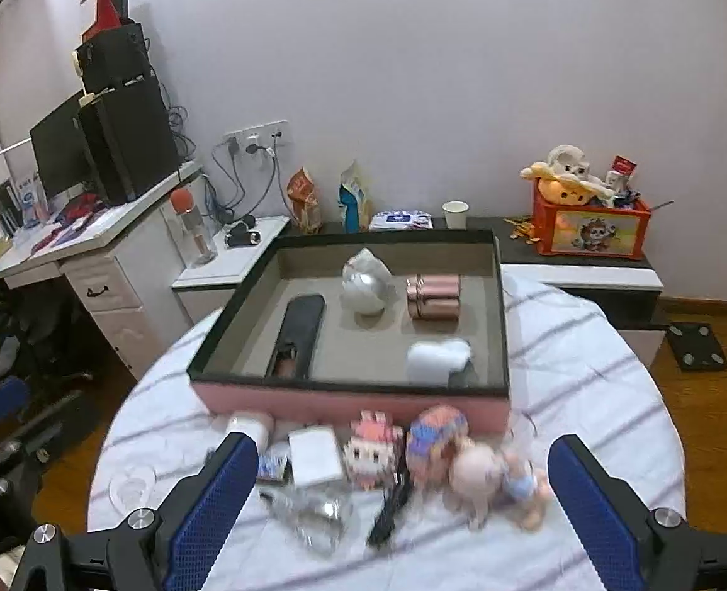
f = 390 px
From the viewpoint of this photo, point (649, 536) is 5 cm away.
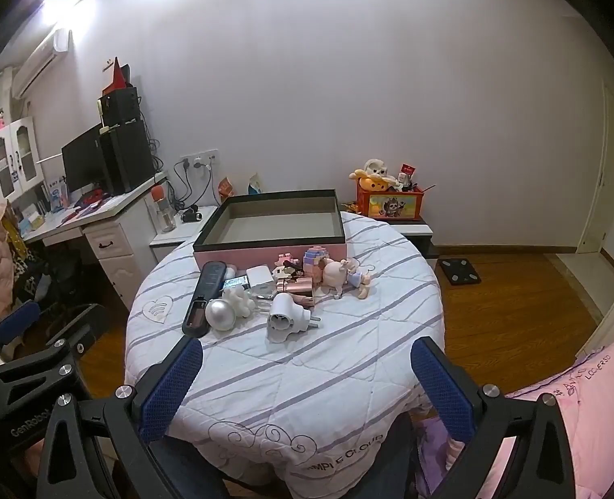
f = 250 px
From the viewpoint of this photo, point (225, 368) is 28 cm away.
